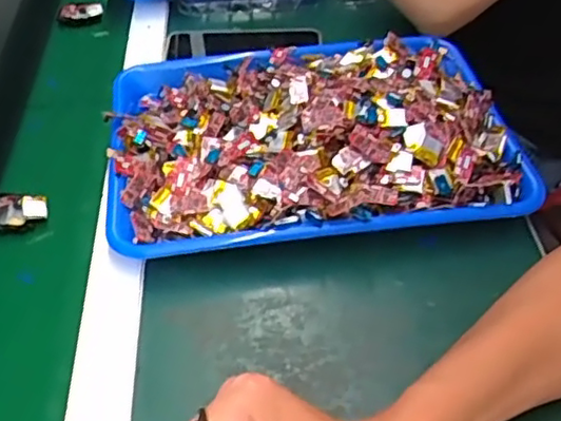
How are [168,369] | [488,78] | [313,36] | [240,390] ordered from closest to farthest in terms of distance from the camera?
[240,390], [168,369], [313,36], [488,78]

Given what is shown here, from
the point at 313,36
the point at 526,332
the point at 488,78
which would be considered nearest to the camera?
the point at 526,332

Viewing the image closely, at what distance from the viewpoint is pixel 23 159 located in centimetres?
57.1

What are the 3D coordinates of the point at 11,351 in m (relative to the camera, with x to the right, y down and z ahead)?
(-0.190, 0.100, 0.464)

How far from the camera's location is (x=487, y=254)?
1.620ft

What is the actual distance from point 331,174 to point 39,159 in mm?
262

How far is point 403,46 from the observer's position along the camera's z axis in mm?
652

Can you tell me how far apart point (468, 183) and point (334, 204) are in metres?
0.103

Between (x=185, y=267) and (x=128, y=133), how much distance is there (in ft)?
0.434

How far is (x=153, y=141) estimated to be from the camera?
55.3 cm

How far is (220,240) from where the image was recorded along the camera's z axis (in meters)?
0.484

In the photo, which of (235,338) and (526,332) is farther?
(235,338)

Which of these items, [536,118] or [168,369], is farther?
[536,118]

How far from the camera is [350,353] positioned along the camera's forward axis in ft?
1.465

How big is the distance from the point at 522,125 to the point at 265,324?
1.780ft

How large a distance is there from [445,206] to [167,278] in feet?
0.698

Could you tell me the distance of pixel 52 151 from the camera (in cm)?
59.8

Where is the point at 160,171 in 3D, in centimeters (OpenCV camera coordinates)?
(-9.5, -3.1, 52.9)

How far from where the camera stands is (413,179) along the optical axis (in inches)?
19.84

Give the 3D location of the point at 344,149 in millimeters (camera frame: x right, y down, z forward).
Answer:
(48, -46, 506)

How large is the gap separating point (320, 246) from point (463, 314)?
110mm

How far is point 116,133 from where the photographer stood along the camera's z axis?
1.811ft

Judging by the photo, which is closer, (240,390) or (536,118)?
(240,390)
